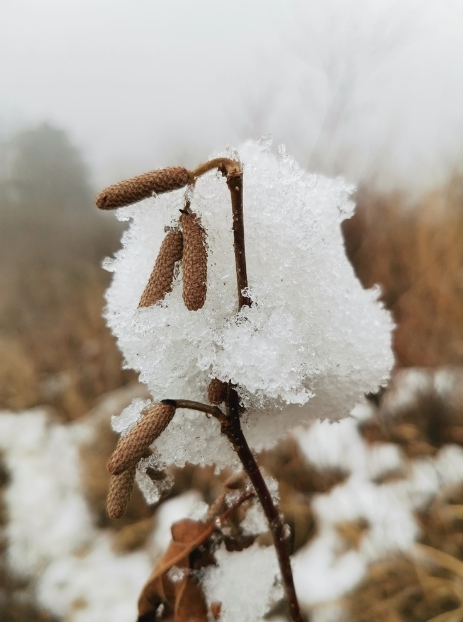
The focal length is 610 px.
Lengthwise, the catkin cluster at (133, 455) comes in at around three centimetres.
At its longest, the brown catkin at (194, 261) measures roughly two centimetres.
